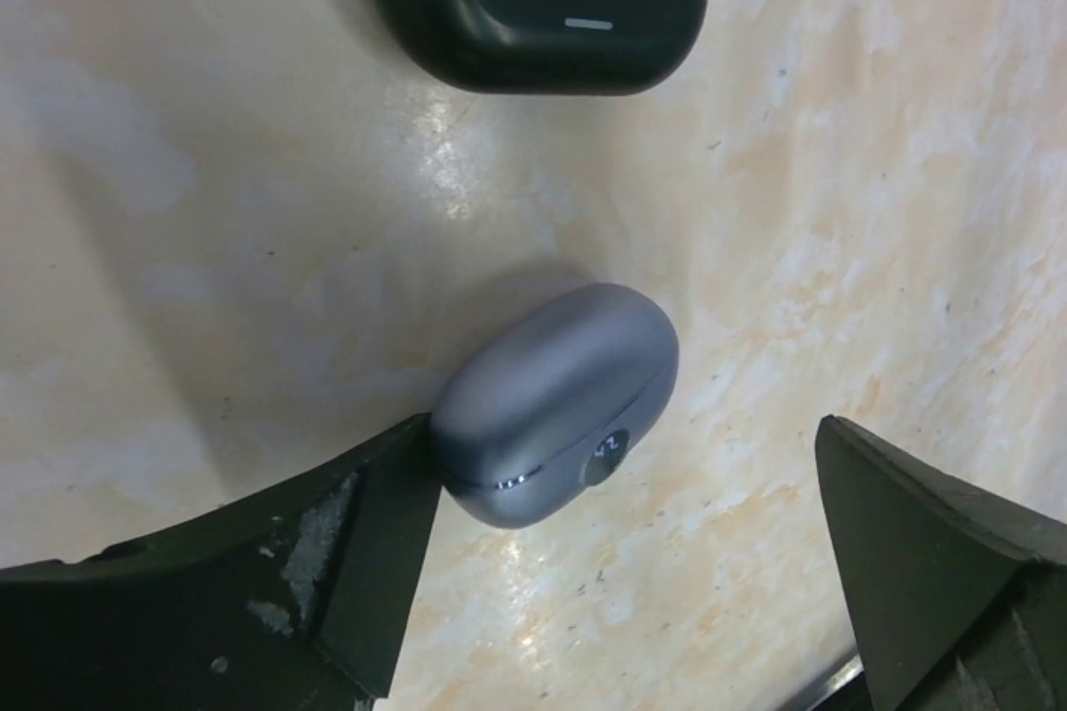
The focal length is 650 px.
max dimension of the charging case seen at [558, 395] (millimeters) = 59
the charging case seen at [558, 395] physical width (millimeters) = 39
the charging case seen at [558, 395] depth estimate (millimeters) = 129
